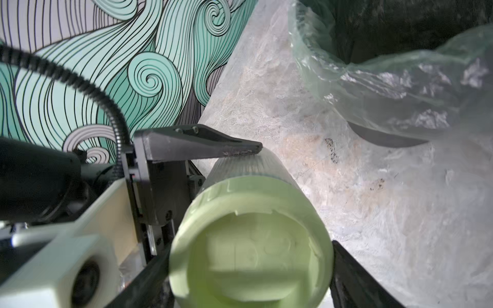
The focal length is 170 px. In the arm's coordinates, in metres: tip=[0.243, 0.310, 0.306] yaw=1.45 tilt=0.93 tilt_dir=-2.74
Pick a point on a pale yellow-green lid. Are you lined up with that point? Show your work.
Pale yellow-green lid: at (252, 252)
Where the gripper would land if it went straight down: (252, 250)
Error right in the picture ≈ 0.007 m
Error up in the picture ≈ 0.002 m
Picture right, in the arm's axes = (cos(yaw), sin(yaw)) = (cos(1.45), sin(1.45)) = (0.121, 0.993)
Picture up, in the arm's axes = (-sin(yaw), cos(yaw)) = (-0.993, 0.121)
Move = error right × picture right + error up × picture up = 0.007 × (0.121, 0.993) + 0.002 × (-0.993, 0.121) = (-0.001, 0.007) m
Target = tip + move = (0.243, 0.310) + (-0.001, 0.007) = (0.242, 0.317) m
Length of the move = √((-0.001)² + 0.007²) = 0.007 m
Lined up (within 0.02 m)? 0.007 < 0.02, so yes
